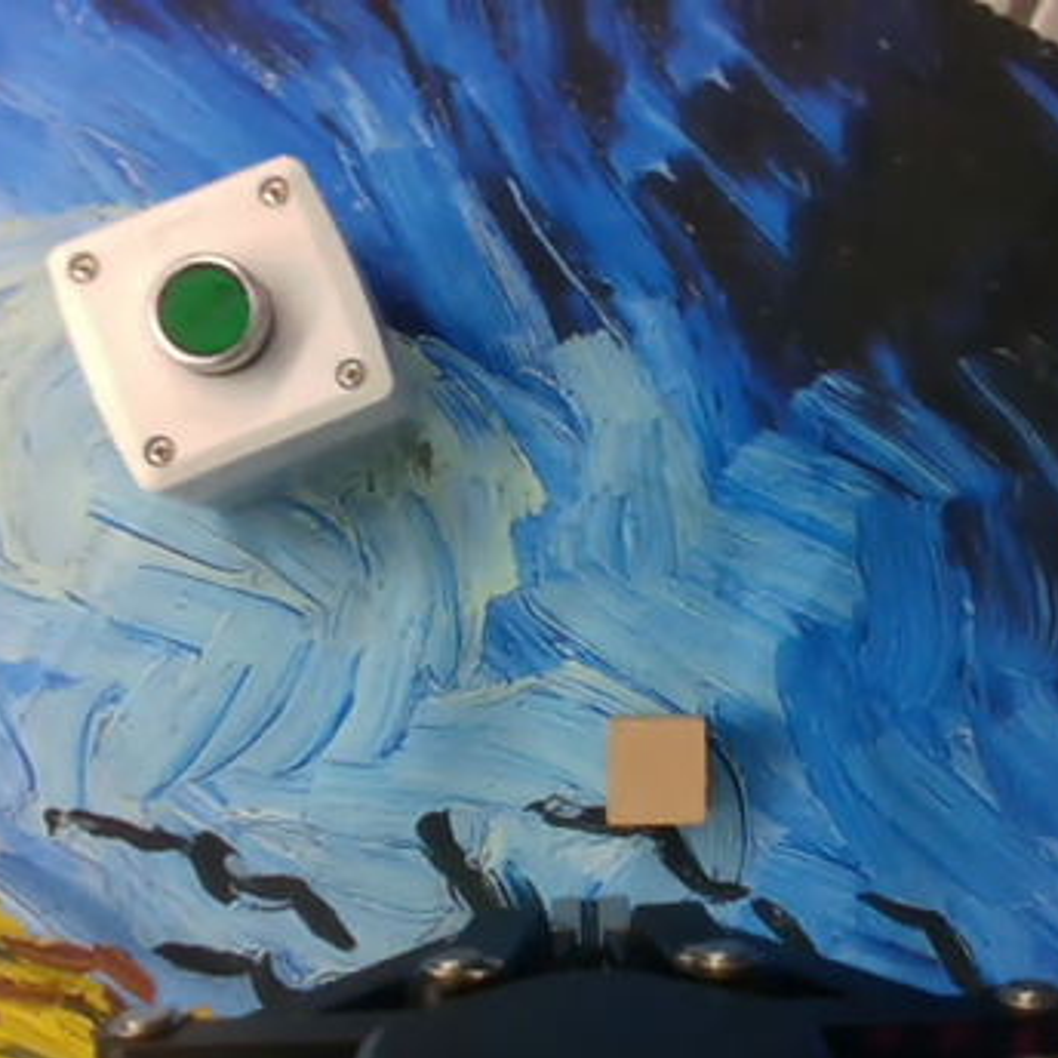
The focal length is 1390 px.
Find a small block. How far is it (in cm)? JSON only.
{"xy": [656, 748], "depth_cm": 39.5}
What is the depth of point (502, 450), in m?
0.428
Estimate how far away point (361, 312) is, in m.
0.358
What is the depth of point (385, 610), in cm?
42.3
